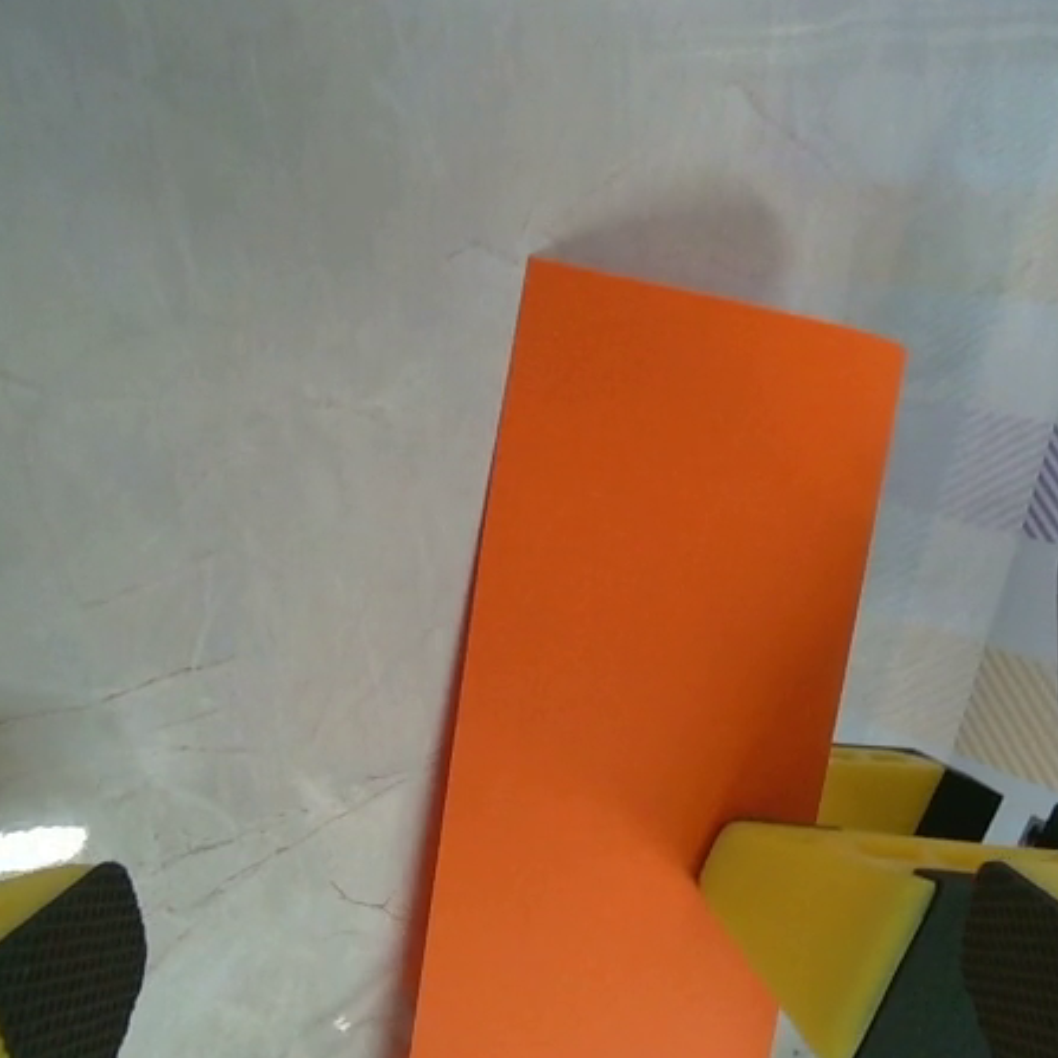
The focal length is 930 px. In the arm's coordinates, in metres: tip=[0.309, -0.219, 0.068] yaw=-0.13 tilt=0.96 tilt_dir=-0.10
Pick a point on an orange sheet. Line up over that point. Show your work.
Orange sheet: at (692, 443)
Spot straight below the gripper: (230, 746)
Offset right in the picture ≈ 0.082 m
Offset up in the picture ≈ 0.022 m
Picture right, in the arm's axes = (cos(yaw), sin(yaw)) = (cos(-0.13), sin(-0.13)) = (0.992, -0.130)
Picture up, in the arm's axes = (-sin(yaw), cos(yaw)) = (0.130, 0.992)
Move = offset right × picture right + offset up × picture up = 0.082 × (0.992, -0.130) + 0.022 × (0.130, 0.992) = (0.084, 0.011) m
New position = tip + move = (0.309, -0.219) + (0.084, 0.011) = (0.393, -0.208) m
Distance to move = √(0.084² + 0.011²) = 0.085 m
Lined up before moving (within 0.02 m)? 0.085 ≥ 0.02, so no
